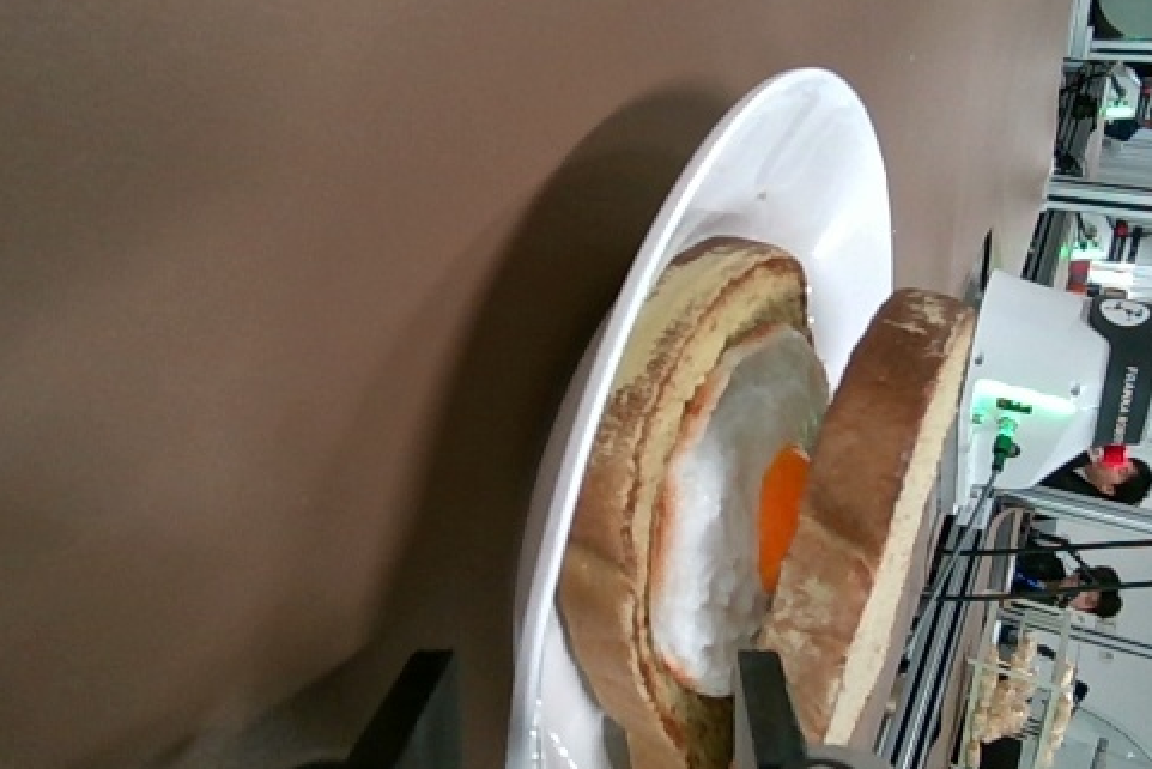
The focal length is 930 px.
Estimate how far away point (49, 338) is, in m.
0.097
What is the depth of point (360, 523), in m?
0.145
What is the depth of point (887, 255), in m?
0.296
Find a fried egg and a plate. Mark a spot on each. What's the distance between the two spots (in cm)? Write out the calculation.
Fried egg: pixel (734, 482), depth ≈ 20.7 cm
Plate: pixel (786, 171), depth ≈ 22.6 cm
Difference in the image plane ≈ 7.4 cm
Depth difference = 22.6 - 20.7 = 1.9 cm
Distance = √(difference in the image plane² + depth difference²) = √(7.4² + 1.9²) = 7.6 cm
